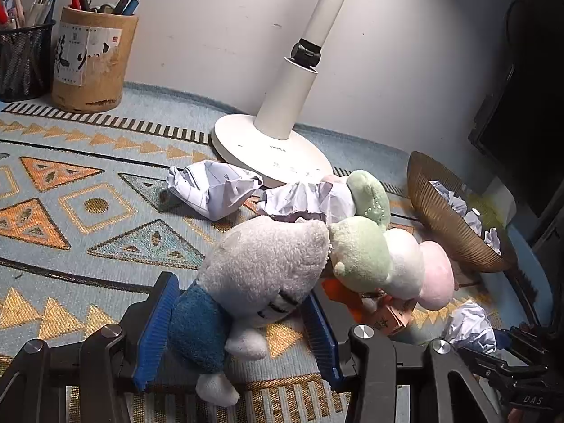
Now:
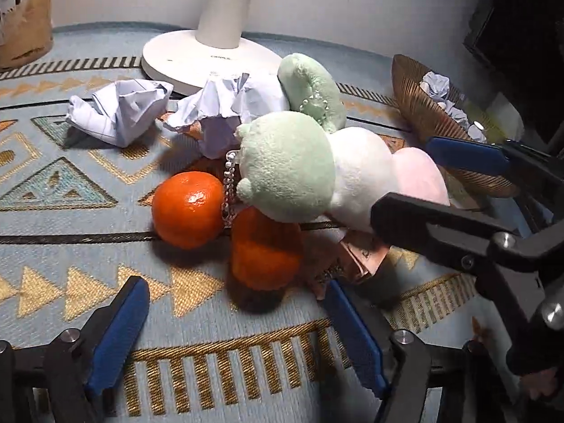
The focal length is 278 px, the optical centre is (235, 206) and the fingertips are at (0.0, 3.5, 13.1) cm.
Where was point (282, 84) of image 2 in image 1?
[352, 194]
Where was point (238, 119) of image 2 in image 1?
[319, 216]
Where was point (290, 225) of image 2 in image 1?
[358, 292]
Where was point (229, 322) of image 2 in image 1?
[307, 362]
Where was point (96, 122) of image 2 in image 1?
[195, 195]
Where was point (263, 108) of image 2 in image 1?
[341, 211]
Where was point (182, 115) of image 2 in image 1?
[274, 206]
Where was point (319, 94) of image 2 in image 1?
[379, 205]
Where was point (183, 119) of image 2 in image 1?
[277, 209]
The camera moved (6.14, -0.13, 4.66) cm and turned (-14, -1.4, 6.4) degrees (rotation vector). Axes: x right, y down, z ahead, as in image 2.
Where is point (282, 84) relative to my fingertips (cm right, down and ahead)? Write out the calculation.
In image 1: (352, 194)
Lens distortion: too large to triangulate
Depth by eye ≈ 13.0 cm
Right of the camera ≈ 2.4 cm
Down from the camera ≈ -6.2 cm
From the fingertips = (right, down, depth) - fingertips = (2.4, -6.2, 13.0) - (0.0, 3.5, 13.1) = (2.4, -9.7, -0.1) cm
Between the fingers? no
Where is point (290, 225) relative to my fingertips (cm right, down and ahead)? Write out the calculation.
In image 1: (358, 292)
Lens distortion: too large to triangulate
Depth by eye ≈ 11.7 cm
Right of the camera = (x - centre x) * depth / focal length = (290 - 235) * 11.7 / 278 = 2.3 cm
Down from the camera = (y - centre y) * depth / focal length = (225 - 206) * 11.7 / 278 = 0.8 cm
From the fingertips = (right, down, depth) - fingertips = (2.3, 0.8, 11.7) - (0.0, 3.5, 13.1) = (2.3, -2.7, -1.4) cm
Between the fingers? no
